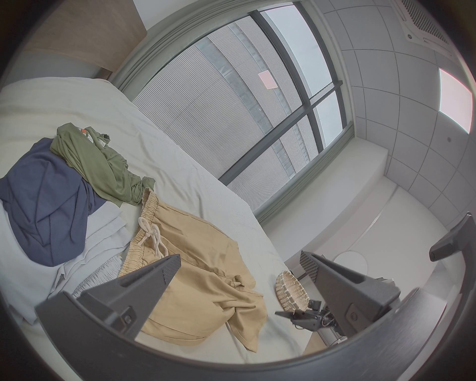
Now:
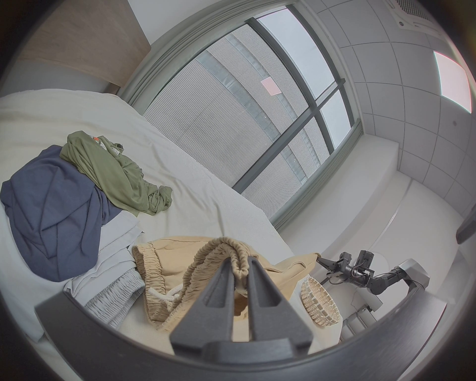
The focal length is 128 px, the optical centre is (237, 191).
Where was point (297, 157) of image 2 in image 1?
[288, 152]
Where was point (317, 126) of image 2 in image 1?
[308, 124]
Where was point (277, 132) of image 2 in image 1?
[270, 125]
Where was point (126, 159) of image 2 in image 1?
[112, 151]
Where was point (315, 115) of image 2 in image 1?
[308, 113]
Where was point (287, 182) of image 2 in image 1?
[275, 176]
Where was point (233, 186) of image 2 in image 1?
[220, 177]
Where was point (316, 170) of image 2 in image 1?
[304, 167]
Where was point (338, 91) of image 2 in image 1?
[333, 92]
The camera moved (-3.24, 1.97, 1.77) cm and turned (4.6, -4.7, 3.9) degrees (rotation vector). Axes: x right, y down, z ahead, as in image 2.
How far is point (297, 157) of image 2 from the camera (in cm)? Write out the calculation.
In image 1: (288, 152)
Lens distortion: too large to triangulate
Estimated depth ≈ 174.3 cm
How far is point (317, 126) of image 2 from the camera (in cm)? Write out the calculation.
In image 1: (308, 124)
Lens distortion: too large to triangulate
Estimated depth ≈ 163.0 cm
